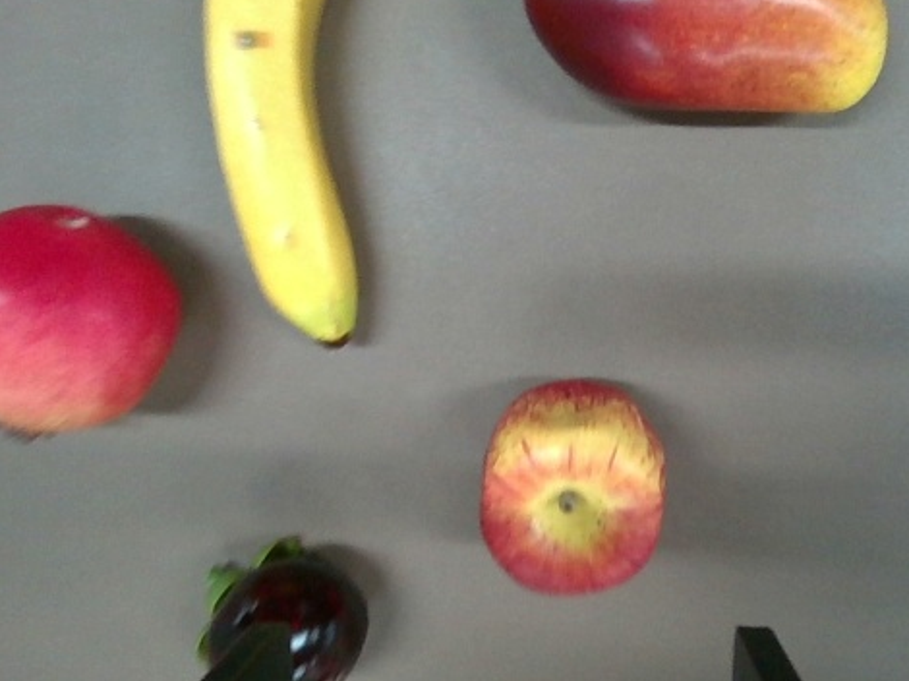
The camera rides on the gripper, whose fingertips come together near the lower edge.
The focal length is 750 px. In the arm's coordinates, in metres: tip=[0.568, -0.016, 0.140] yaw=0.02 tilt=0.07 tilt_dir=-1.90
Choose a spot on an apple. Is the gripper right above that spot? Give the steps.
Apple: at (573, 496)
Where the gripper would land: (534, 530)
Offset right in the picture ≈ 0.013 m
Offset up in the picture ≈ 0.011 m
Picture right, in the arm's axes = (cos(yaw), sin(yaw)) = (cos(0.02), sin(0.02)) = (1.000, 0.020)
Picture up, in the arm's axes = (-sin(yaw), cos(yaw)) = (-0.020, 1.000)
Move = offset right × picture right + offset up × picture up = 0.013 × (1.000, 0.020) + 0.011 × (-0.020, 1.000) = (0.013, 0.011) m
New position = tip + move = (0.568, -0.016) + (0.013, 0.011) = (0.581, -0.005) m
Length of the move = √(0.013² + 0.011²) = 0.017 m
Lined up (within 0.02 m)? 0.017 < 0.02, so yes
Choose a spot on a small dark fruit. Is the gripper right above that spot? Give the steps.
Small dark fruit: at (293, 587)
Where the gripper would land: (534, 530)
Offset right in the picture ≈ -0.096 m
Offset up in the picture ≈ -0.033 m
Picture right, in the arm's axes = (cos(yaw), sin(yaw)) = (cos(0.02), sin(0.02)) = (1.000, 0.020)
Picture up, in the arm's axes = (-sin(yaw), cos(yaw)) = (-0.020, 1.000)
Move = offset right × picture right + offset up × picture up = -0.096 × (1.000, 0.020) + (-0.033) × (-0.020, 1.000) = (-0.095, -0.035) m
New position = tip + move = (0.568, -0.016) + (-0.095, -0.035) = (0.473, -0.051) m
Length of the move = √((-0.095)² + (-0.035)²) = 0.101 m
Lined up (within 0.02 m)? 0.101 ≥ 0.02, so no
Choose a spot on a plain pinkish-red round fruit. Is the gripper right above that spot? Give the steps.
Plain pinkish-red round fruit: at (57, 308)
Where the gripper would land: (534, 530)
Offset right in the picture ≈ -0.152 m
Offset up in the picture ≈ 0.077 m
Picture right, in the arm's axes = (cos(yaw), sin(yaw)) = (cos(0.02), sin(0.02)) = (1.000, 0.020)
Picture up, in the arm's axes = (-sin(yaw), cos(yaw)) = (-0.020, 1.000)
Move = offset right × picture right + offset up × picture up = -0.152 × (1.000, 0.020) + 0.077 × (-0.020, 1.000) = (-0.154, 0.074) m
New position = tip + move = (0.568, -0.016) + (-0.154, 0.074) = (0.414, 0.058) m
Length of the move = √((-0.154)² + 0.074²) = 0.171 m
Lined up (within 0.02 m)? 0.171 ≥ 0.02, so no
